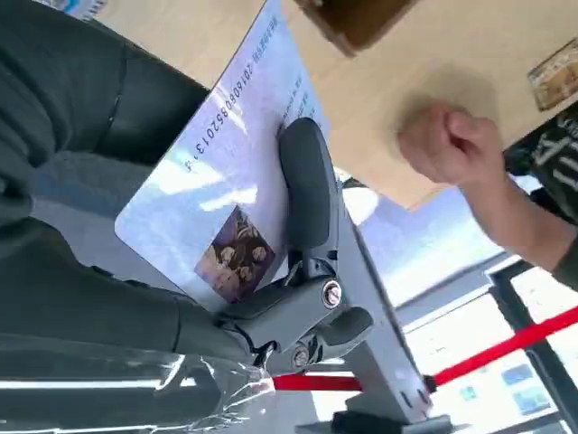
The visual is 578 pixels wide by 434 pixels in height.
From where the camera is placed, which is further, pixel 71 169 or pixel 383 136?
pixel 71 169

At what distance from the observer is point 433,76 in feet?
1.27

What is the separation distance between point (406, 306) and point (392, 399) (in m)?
2.45

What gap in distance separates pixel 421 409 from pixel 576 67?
94.8cm

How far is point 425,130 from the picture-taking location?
1.327 feet

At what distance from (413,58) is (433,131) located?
0.08m

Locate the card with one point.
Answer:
[219,190]

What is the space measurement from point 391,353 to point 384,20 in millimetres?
1153

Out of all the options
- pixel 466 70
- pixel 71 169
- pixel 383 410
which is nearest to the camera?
pixel 466 70

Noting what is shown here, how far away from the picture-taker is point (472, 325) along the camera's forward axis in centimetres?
315.9

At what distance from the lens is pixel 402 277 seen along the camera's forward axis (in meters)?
2.83

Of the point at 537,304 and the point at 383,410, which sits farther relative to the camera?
the point at 537,304

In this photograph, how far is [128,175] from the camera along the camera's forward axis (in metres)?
1.45

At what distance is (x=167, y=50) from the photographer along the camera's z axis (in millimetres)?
296

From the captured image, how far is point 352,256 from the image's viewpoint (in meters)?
1.39

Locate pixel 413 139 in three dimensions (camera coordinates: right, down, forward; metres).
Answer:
(0.134, -0.083, 0.417)

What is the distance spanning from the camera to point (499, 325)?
302.4 cm

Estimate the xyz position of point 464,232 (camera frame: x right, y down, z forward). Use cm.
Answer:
(114.6, 10.4, 250.0)
